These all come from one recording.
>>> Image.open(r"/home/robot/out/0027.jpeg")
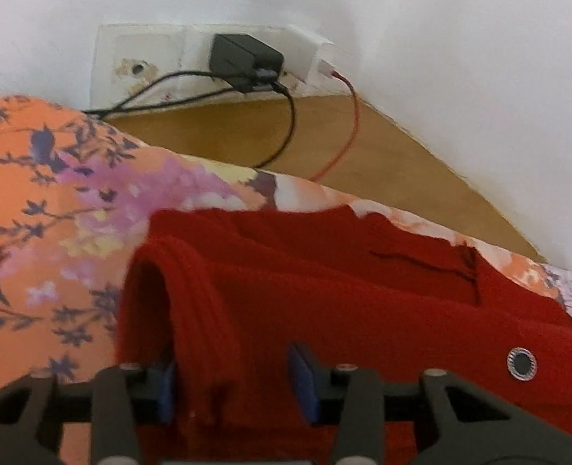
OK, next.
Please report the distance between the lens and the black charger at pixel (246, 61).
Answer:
0.352 m.
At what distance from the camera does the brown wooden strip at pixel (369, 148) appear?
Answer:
0.504 m.
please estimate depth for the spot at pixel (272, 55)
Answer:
0.360 m.
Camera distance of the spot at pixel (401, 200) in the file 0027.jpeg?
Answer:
0.442 m.
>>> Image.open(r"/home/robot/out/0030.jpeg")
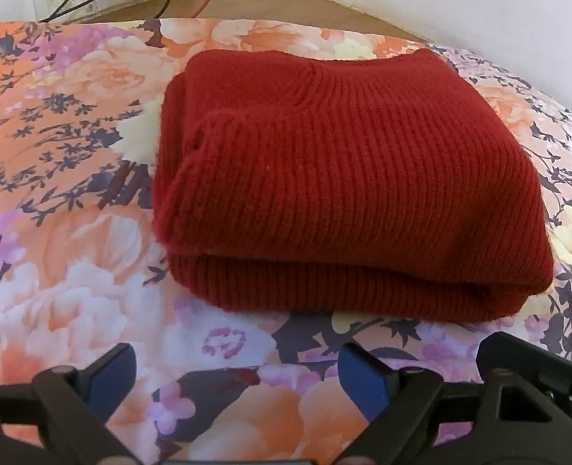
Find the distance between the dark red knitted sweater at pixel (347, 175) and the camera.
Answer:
0.162 m.
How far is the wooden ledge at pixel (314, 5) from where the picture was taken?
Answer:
0.591 m.
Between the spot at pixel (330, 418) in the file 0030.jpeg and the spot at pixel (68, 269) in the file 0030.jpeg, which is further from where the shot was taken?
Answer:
The spot at pixel (68, 269) in the file 0030.jpeg.
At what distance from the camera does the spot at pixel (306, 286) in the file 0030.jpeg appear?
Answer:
0.198 m.
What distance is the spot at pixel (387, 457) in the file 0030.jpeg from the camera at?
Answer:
0.063 m.
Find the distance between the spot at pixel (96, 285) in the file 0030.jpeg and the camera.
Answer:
0.209 m.
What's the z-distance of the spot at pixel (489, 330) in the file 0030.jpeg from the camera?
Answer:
0.224 m.
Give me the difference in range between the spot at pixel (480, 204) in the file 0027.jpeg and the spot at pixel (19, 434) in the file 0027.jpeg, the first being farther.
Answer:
0.460 m.
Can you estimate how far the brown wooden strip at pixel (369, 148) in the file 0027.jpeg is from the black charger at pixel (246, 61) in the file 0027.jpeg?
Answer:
0.213 m.
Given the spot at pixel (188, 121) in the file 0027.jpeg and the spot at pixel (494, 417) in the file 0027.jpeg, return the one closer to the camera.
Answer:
The spot at pixel (494, 417) in the file 0027.jpeg.
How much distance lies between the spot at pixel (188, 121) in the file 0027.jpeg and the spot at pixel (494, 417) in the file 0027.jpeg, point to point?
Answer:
0.390 m.
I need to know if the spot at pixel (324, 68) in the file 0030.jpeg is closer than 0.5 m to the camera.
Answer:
Yes.
